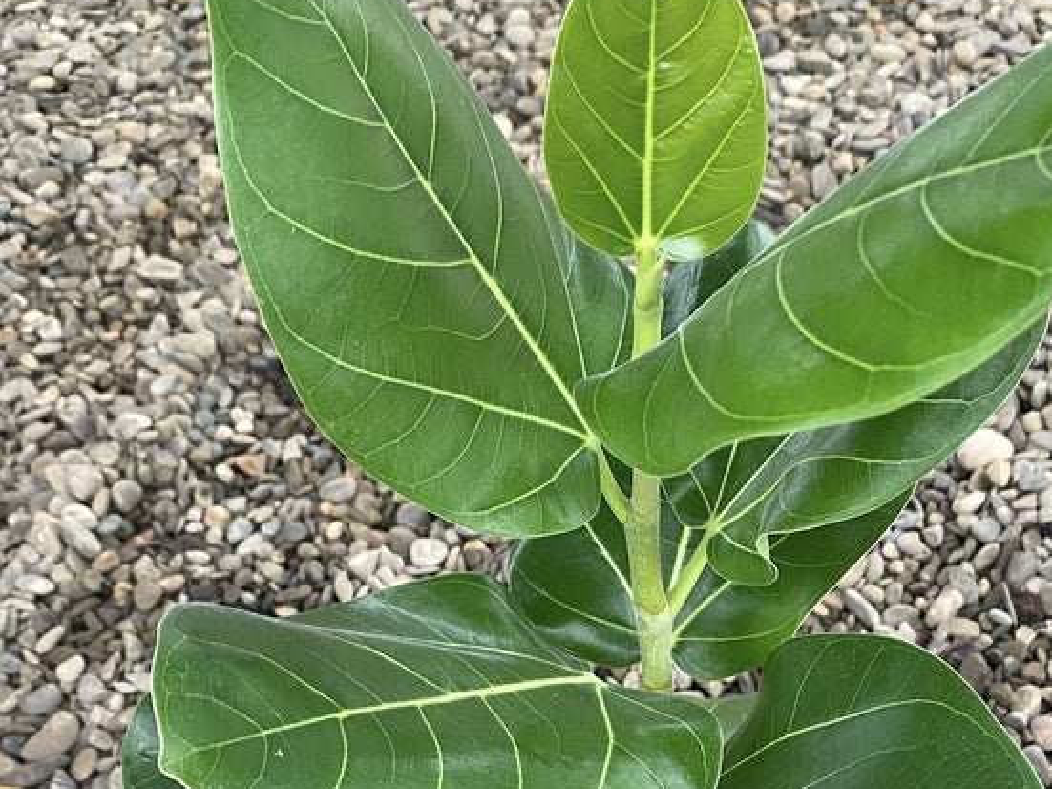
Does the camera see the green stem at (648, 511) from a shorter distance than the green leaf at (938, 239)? no
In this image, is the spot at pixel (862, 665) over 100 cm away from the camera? no
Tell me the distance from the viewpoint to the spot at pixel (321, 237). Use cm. 59.8 cm
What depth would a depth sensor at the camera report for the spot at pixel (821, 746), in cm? 69.2 cm
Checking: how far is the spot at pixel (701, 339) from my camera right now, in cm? 53.9 cm
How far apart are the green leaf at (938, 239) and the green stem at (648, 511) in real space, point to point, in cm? 19.6 cm
